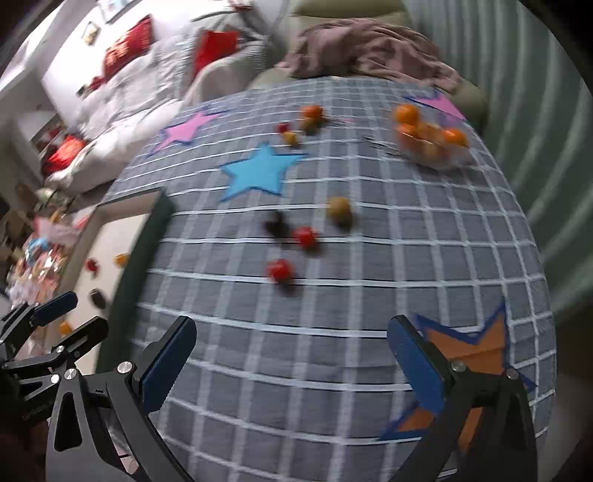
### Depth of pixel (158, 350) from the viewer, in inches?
2.9 inches

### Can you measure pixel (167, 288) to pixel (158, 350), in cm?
16.7 centimetres

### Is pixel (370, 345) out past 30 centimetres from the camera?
No

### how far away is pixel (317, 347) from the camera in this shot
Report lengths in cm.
16.5 centimetres

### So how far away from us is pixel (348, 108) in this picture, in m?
0.350 metres

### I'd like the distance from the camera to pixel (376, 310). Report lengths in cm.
17.1 centimetres

